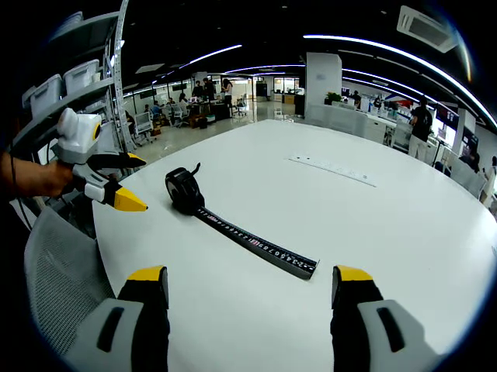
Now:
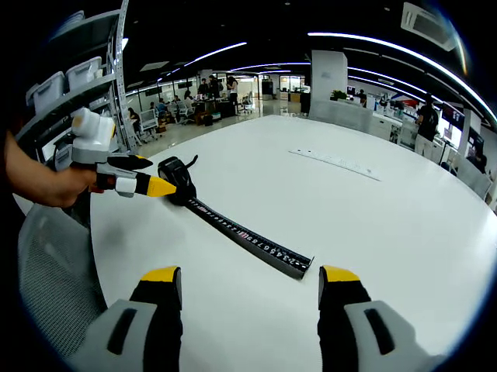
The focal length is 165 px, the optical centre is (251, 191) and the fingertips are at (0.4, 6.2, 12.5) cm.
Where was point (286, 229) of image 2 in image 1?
[292, 235]
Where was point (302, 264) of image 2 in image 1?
[309, 266]
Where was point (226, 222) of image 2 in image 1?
[237, 230]
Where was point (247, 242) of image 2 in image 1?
[258, 248]
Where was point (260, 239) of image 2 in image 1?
[270, 245]
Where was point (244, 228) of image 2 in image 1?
[254, 236]
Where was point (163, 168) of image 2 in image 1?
[171, 179]
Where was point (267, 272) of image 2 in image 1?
[277, 275]
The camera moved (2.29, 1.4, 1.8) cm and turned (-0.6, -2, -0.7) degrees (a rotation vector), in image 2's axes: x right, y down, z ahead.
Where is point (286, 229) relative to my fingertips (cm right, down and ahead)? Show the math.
In image 1: (292, 235)
Lens distortion: small
Without the rotation = (292, 235) rotated by (0.6, 2, 0.7) degrees = (298, 234)
Shift in x = 298 - 286 = 12 px
Pixels from centre = 298 - 251 = 47 px
Depth = (focal length * move right - pixels from centre * move ahead) / shift = (165 * 2.29 - 47 * 1.8) / 12 = (377.85 - 84.6) / 12 = 293.25 / 12 = 24.4 cm
Right of the camera: about 5.5 cm
Down from the camera: about 5.8 cm
From the fingertips = (right, down, depth) - fingertips = (5.5, 5.8, 24.4) - (0.4, 6.2, 12.5) = (5.1, -0.4, 11.9) cm
Between the fingers? no
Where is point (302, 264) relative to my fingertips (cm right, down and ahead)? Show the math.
In image 1: (309, 266)
Lens distortion: too large to triangulate
Estimated depth: about 17.9 cm
Right of the camera: about 6.2 cm
Down from the camera: about 8.9 cm
From the fingertips = (right, down, depth) - fingertips = (6.2, 8.9, 17.9) - (0.4, 6.2, 12.5) = (5.8, 2.7, 5.4) cm
Between the fingers? no
